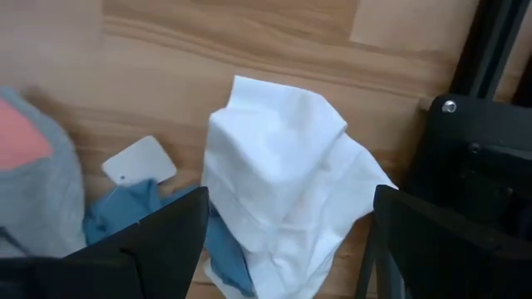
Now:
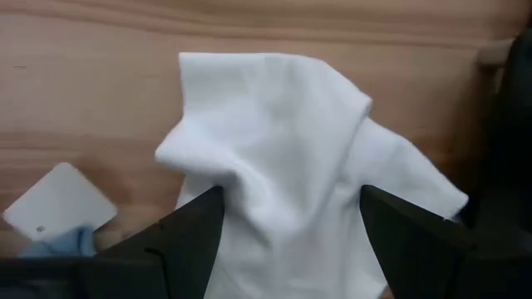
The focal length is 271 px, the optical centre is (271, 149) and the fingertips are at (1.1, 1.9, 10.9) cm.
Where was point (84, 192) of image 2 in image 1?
[161, 156]
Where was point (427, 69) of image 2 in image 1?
[386, 106]
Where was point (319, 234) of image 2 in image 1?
[305, 196]
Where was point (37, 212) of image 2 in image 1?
[125, 166]
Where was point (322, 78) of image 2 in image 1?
[321, 106]
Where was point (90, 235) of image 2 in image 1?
[155, 186]
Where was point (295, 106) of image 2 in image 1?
[301, 119]
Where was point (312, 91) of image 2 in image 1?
[311, 113]
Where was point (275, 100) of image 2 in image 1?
[290, 114]
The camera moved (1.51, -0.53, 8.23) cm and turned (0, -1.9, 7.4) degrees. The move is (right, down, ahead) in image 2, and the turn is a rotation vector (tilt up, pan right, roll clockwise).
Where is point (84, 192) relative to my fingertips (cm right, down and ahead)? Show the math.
Same point in image 1: (161, 156)
Lens distortion: small
With the camera's turn undone = (161, 156) rotated by (0, 1.9, -7.4) degrees = (173, 169)
Shift in x = 173 − 84 = 89 px
Pixels from centre = 173 − 271 = -98 px
Depth = (focal length × move right − pixels from centre × move ahead) ÷ shift = (271 × 1.51 − (-98) × 8.23) ÷ 89 = (409.21 − (-806.54)) ÷ 89 = 1215.75 ÷ 89 = 13.7 cm
Right of the camera = (x − centre x) × depth ÷ focal length = (84 − 271) × 13.7 ÷ 271 = -9.5 cm
Down from the camera = (y − centre y) × depth ÷ focal length = (192 − 149) × 13.7 ÷ 271 = 2.2 cm
From the fingertips = (right, down, depth) − fingertips = (-9.5, 2.2, 13.7) − (1.1, 1.9, 10.9) = (-10.6, 0.3, 2.8) cm
Is that point where the fingertips would close? no
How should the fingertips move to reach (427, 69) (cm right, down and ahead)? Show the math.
Same point in image 1: (386, 106)
Lens distortion: small
With the camera's turn undone = (386, 106) rotated by (0, 1.9, -7.4) degrees = (390, 90)
Shift in x = 390 − 427 = -37 px
Pixels from centre = 390 − 271 = 119 px
Depth = (focal length × move right − pixels from centre × move ahead) ÷ shift = (271 × 1.51 − 119 × 8.23) ÷ (-37) = (409.21 − 979.37) ÷ (-37) = -570.16 ÷ (-37) = 15.4 cm
Right of the camera = (x − centre x) × depth ÷ focal length = (427 − 271) × 15.4 ÷ 271 = 8.9 cm
Down from the camera = (y − centre y) × depth ÷ focal length = (69 − 149) × 15.4 ÷ 271 = -4.5 cm
From the fingertips = (right, down, depth) − fingertips = (8.9, -4.5, 15.4) − (1.1, 1.9, 10.9) = (7.8, -6.4, 4.5) cm
Is that point where the fingertips would close? no
